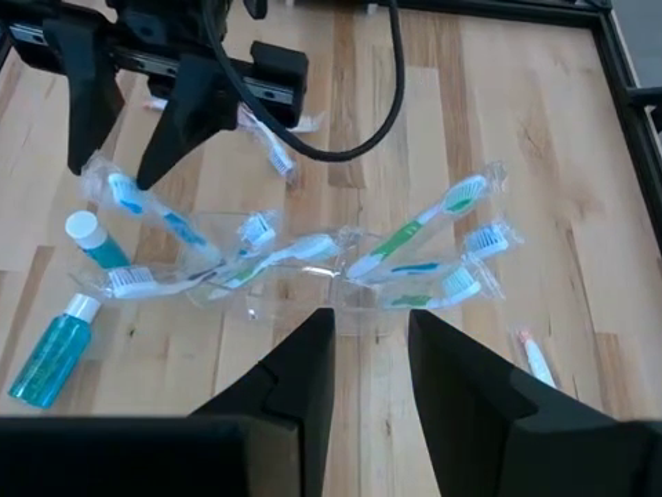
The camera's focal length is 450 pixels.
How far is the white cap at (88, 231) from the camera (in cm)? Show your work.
Physical size ≈ 2.9 cm
Edges: (71, 214), (101, 244)
Size in the image = √((101 - 71)² + (244 - 214)²) = 42 px
Distance from the camera = focal length · physical size / size in the image = 450 · 2.9 / 42 = 31.1 cm
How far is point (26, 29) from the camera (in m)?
0.260
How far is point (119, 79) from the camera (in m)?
0.491
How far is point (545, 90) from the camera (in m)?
0.553
